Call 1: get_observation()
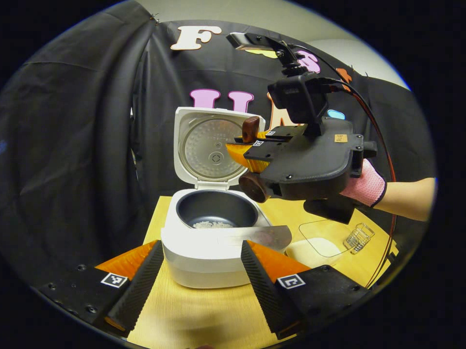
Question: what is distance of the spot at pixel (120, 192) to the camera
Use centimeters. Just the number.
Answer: 53.9

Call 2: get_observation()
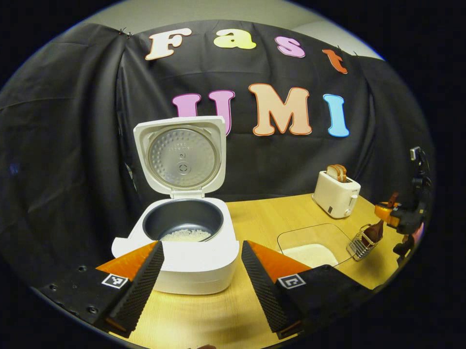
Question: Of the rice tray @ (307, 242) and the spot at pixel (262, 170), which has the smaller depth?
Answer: rice tray @ (307, 242)

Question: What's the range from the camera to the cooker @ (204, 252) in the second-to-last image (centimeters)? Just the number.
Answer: 17.2

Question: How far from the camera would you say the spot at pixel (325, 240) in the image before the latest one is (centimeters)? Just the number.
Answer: 43.2

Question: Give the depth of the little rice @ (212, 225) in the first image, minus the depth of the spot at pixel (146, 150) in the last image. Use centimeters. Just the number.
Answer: 8.7

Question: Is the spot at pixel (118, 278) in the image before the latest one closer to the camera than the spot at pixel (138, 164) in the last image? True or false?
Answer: true

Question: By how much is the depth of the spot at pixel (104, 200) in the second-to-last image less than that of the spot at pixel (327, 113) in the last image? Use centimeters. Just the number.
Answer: 20.2

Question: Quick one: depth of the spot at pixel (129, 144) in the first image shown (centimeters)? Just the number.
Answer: 56.8

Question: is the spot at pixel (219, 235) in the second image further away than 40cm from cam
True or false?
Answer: false

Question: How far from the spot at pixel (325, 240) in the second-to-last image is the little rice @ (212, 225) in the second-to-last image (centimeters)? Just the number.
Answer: 40.8

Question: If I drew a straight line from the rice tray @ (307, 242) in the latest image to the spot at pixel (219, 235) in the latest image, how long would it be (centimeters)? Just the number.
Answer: 29.7

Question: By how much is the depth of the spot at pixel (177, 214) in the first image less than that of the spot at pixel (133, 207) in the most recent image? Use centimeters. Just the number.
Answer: 38.3

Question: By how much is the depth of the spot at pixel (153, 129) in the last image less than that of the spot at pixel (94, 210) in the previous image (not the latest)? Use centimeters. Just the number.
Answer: 6.9

